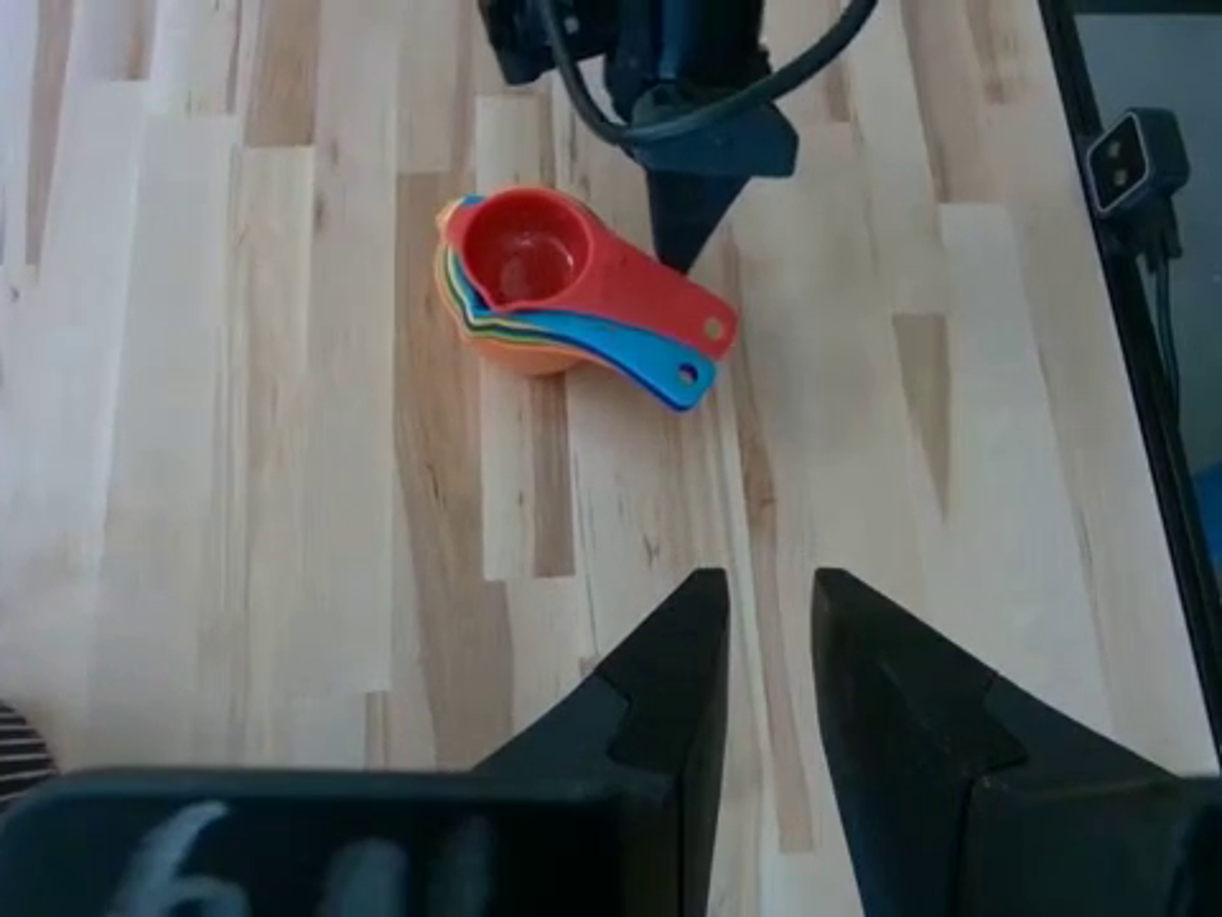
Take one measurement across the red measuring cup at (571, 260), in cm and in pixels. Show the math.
Physical span ≈ 12.3 cm
Opposite edges: (445, 233), (706, 290)
Span in the image = sqrt((706 - 445)^2 + (290 - 233)^2) = 267 px
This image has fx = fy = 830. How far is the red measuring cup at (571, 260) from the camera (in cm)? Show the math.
Depth = focal length * physical span / span in the image = 830 * 12.3 / 267 = 38.2 cm
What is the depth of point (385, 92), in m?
0.472
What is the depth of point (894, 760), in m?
0.074
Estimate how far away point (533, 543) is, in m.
0.412
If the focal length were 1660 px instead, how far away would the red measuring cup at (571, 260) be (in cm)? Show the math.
Depth = focal length * physical span / span in the image = 1660 * 12.3 / 267 = 76.5 cm
